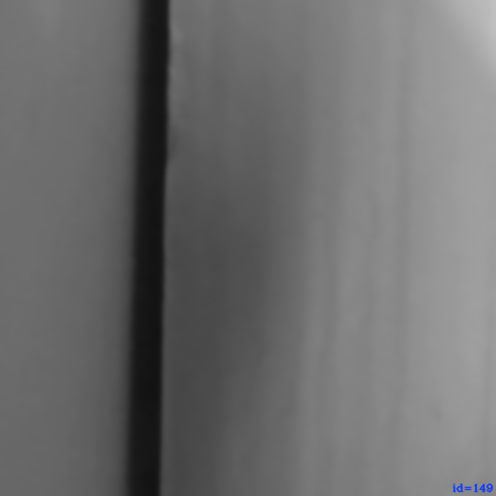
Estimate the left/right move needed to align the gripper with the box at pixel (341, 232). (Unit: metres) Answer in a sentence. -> Centering the tool tip on the box at pixel (341, 232) calls for a sideways translation of 0.003 meters to the right.
